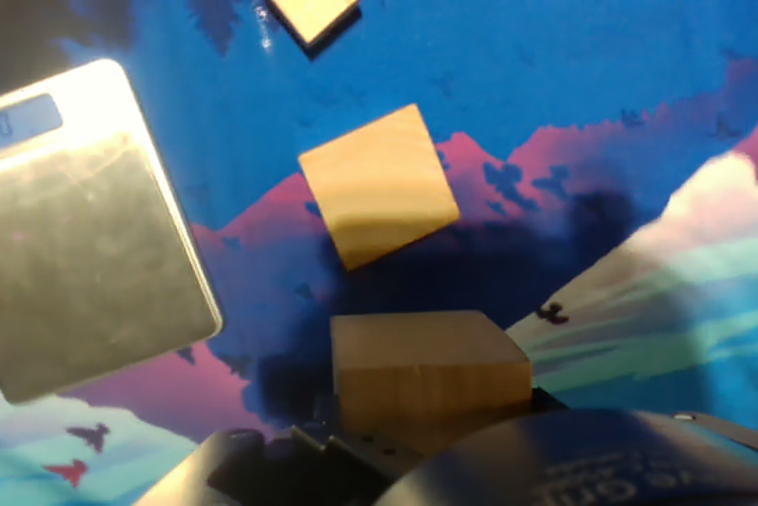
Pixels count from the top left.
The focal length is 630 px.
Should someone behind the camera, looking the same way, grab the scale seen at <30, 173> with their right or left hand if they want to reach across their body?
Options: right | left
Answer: right
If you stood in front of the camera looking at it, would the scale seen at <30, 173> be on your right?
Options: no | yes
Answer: yes
